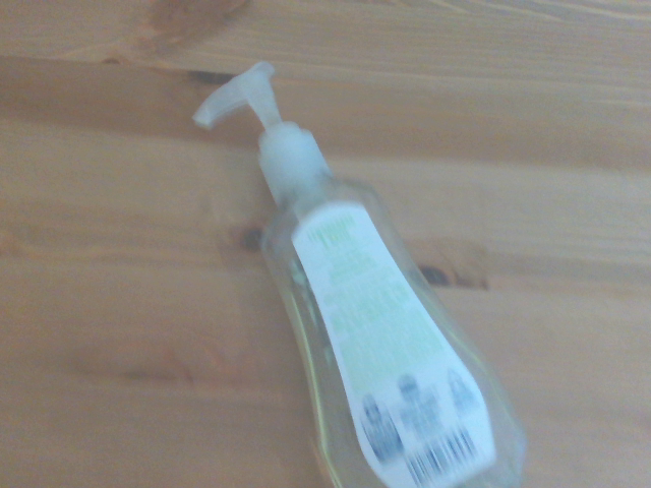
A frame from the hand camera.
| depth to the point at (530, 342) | 10.4 inches |
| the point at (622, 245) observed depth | 11.1 inches |
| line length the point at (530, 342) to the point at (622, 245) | 2.5 inches |
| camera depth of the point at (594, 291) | 10.8 inches |
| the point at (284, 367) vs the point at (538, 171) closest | the point at (284, 367) |
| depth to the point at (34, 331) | 10.1 inches |
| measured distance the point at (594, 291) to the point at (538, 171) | 2.4 inches |
